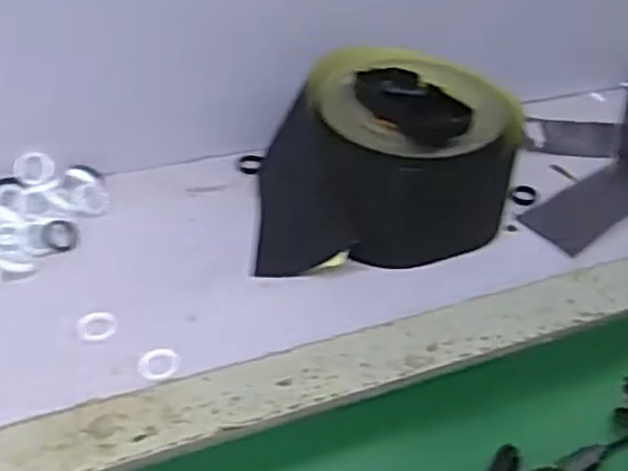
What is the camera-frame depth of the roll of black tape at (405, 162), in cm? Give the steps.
Edge pixels: (260, 163), (515, 163)
True size across the view: about 21.4 cm
Size in the image = 515 - 260 = 255 px
Focal length: about 790 px
Distance = focal length * true size / size in the image = 790 * 21.4 / 255 = 66.3 cm
